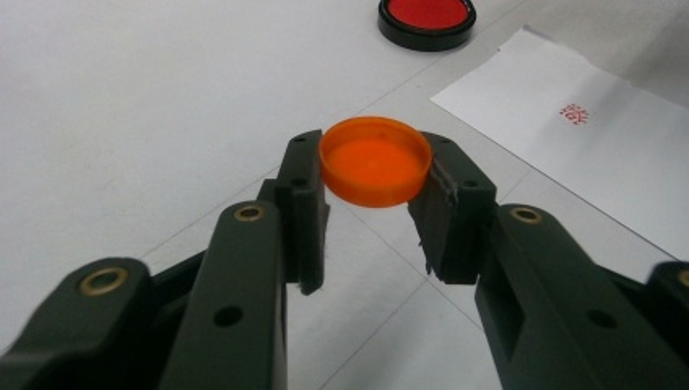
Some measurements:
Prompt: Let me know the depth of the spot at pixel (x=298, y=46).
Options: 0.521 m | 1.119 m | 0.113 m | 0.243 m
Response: 0.243 m

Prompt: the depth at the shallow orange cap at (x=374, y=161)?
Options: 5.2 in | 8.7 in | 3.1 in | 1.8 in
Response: 3.1 in

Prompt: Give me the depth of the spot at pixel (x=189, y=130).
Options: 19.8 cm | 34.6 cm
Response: 19.8 cm

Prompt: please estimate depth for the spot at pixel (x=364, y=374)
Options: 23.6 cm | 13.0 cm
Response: 13.0 cm

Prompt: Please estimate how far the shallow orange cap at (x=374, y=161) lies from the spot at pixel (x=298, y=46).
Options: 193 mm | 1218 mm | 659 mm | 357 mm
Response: 193 mm

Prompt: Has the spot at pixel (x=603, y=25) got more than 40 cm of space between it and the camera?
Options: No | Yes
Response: No

